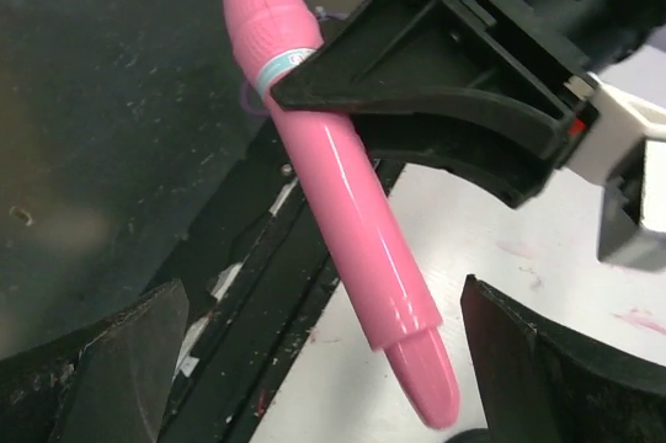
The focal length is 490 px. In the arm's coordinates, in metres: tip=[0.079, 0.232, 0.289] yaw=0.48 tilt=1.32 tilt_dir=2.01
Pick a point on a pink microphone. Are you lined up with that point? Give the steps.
Pink microphone: at (272, 27)
Spot straight below the gripper: (287, 398)
Gap right in the image: about -0.022 m
Gap up in the image: about 0.140 m
Image right, in the arm's axes = (cos(yaw), sin(yaw)) = (cos(0.48), sin(0.48)) = (0.887, 0.462)
Image up, in the arm's axes = (-sin(yaw), cos(yaw)) = (-0.462, 0.887)
Move = gap right * image right + gap up * image up = -0.022 * (0.887, 0.462) + 0.140 * (-0.462, 0.887) = (-0.084, 0.114) m
New position = tip + move = (0.079, 0.232) + (-0.084, 0.114) = (-0.005, 0.346) m
Distance to move = sqrt((-0.084)^2 + 0.114^2) = 0.142 m
Lined up (within 0.02 m)? 0.142 >= 0.02, so no
